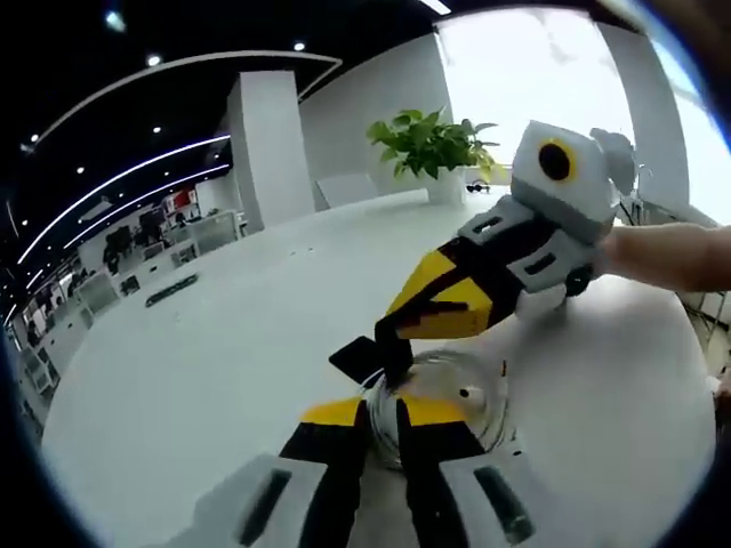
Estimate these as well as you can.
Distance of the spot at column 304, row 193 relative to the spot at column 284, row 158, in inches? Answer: around 19.9 inches
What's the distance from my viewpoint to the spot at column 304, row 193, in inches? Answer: around 103.4 inches
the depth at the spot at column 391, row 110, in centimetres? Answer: around 211.7 centimetres
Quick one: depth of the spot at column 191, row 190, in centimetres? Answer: around 389.5 centimetres
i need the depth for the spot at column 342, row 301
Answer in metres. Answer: around 0.246 metres
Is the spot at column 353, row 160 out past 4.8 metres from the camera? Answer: no
